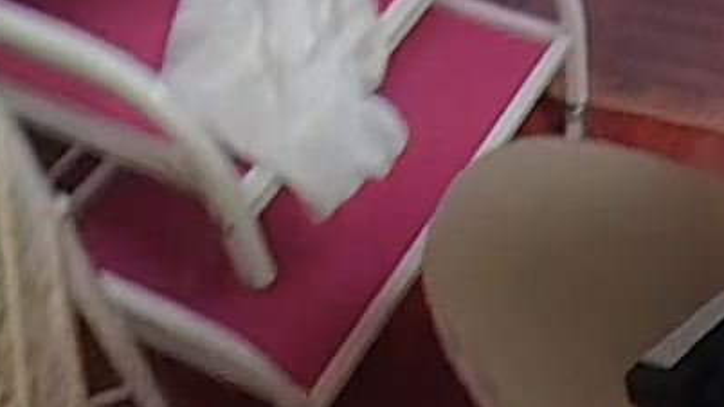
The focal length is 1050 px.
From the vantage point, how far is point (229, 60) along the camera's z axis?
658 millimetres

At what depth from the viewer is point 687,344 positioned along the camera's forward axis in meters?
0.389

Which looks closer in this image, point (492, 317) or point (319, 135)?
point (492, 317)

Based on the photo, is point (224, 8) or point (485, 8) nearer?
point (224, 8)

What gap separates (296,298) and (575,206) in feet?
1.964

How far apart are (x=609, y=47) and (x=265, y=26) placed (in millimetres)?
607

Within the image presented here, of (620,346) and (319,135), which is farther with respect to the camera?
(319,135)

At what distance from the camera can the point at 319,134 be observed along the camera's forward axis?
629mm

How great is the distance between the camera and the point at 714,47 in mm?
1166

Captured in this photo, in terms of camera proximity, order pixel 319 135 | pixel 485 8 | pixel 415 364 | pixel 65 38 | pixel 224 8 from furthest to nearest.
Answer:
pixel 415 364 → pixel 485 8 → pixel 224 8 → pixel 319 135 → pixel 65 38

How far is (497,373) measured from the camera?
506 millimetres

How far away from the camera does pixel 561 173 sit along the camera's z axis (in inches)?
19.45

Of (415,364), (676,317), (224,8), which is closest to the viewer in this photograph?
(676,317)

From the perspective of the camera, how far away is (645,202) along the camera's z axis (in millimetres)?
489

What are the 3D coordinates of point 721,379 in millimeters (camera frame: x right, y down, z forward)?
(134, 66, 378)

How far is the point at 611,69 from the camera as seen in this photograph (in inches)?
45.55

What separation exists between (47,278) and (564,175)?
26.8 cm

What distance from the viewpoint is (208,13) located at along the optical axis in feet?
2.271

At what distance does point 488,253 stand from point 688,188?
101 mm

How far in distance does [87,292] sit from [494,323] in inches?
11.00

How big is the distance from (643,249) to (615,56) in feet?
2.384

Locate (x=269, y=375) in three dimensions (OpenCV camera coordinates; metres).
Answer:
(-0.068, 0.128, 0.793)

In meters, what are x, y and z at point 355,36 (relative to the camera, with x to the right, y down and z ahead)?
(-0.003, -0.104, 0.669)
